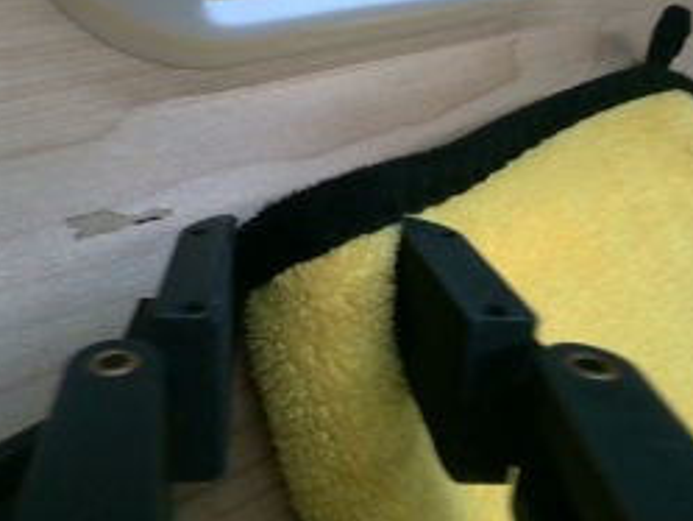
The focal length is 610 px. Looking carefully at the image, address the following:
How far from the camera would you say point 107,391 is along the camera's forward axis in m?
0.060

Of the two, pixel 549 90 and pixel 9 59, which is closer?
pixel 9 59

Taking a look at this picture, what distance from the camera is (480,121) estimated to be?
17.2 cm

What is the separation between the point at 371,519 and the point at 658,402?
0.126 feet

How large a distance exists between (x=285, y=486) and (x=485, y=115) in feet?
0.383

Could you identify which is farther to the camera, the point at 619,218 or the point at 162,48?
the point at 619,218

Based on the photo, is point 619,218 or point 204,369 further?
point 619,218

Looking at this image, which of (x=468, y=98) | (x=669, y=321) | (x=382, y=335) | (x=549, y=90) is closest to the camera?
(x=382, y=335)

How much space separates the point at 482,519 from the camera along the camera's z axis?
0.304 feet

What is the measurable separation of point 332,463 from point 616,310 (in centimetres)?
8.5

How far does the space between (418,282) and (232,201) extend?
1.95 inches

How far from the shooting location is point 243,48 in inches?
5.14

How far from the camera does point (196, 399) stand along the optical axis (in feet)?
0.235

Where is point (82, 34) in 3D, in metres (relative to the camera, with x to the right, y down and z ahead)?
(-0.056, -0.048, 0.119)

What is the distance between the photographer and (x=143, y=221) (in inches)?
4.33

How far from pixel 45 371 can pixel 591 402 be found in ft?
0.252

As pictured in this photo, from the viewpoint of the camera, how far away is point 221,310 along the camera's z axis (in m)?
0.075

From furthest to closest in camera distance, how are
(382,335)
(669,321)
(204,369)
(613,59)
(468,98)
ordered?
(613,59)
(468,98)
(669,321)
(382,335)
(204,369)

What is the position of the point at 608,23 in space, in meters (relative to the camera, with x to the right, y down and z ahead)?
(0.095, -0.087, 0.234)

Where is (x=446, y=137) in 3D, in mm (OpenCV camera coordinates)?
(25, -32, 162)

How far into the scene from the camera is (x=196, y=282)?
0.077 meters

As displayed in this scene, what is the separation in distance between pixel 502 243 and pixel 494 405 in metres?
0.057

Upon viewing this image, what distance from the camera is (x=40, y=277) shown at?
96mm
